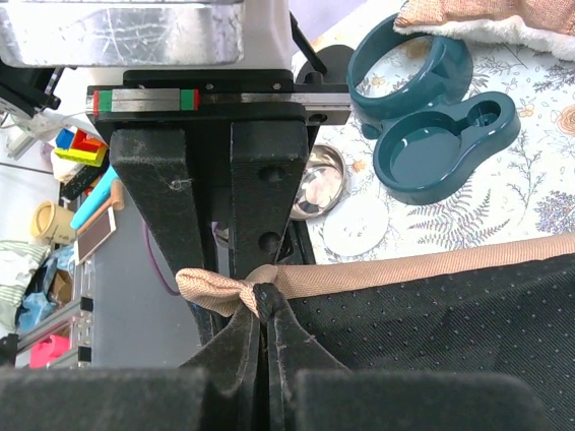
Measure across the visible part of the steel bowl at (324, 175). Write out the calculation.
Physical size ≈ 10.1 cm
Edge pixels: (311, 217), (334, 149)
Size in the image = √((334 - 311)² + (217 - 149)²) = 72 px
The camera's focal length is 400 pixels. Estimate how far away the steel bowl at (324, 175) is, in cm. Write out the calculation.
Distance from the camera = focal length · physical size / size in the image = 400 · 10.1 / 72 = 56.1 cm
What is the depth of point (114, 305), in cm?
80.1
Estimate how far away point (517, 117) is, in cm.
43.5
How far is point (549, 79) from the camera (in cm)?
44.7
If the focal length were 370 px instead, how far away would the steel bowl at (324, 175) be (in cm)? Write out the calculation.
Distance from the camera = focal length · physical size / size in the image = 370 · 10.1 / 72 = 51.9 cm
